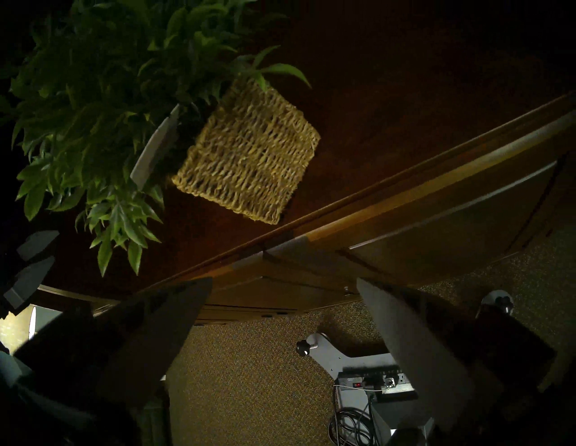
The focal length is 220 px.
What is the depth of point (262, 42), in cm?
31.4
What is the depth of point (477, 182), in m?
0.17
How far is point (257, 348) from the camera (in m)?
1.13
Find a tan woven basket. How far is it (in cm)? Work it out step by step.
Pixel: (248, 158)
Opposite edges: (222, 205), (281, 95)
Size in the image = √((281 − 222)² + (205 − 95)²) = 125 px
True size ≈ 11.3 cm
Distance = focal length × true size ÷ size in the image = 220 × 11.3 ÷ 125 = 19.9 cm
